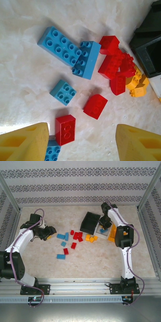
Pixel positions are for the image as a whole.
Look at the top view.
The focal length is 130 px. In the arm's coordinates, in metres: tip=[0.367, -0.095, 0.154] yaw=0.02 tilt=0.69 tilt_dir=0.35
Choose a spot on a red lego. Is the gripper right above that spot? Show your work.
Red lego: pixel (65, 129)
Spot straight below the gripper: (26, 86)
Error right in the image: about 0.055 m
Error up in the image: about -0.087 m
Image right, in the arm's axes = (cos(yaw), sin(yaw)) = (cos(0.02), sin(0.02)) = (1.000, 0.020)
Image up, in the arm's axes = (-sin(yaw), cos(yaw)) = (-0.020, 1.000)
Move = error right * image right + error up * image up = 0.055 * (1.000, 0.020) + (-0.087) * (-0.020, 1.000) = (0.057, -0.086) m
Target = tip + move = (0.367, -0.095) + (0.057, -0.086) = (0.424, -0.181) m
Distance to move = sqrt(0.057^2 + (-0.086)^2) = 0.103 m
Lined up (within 0.02 m)? 0.103 >= 0.02, so no
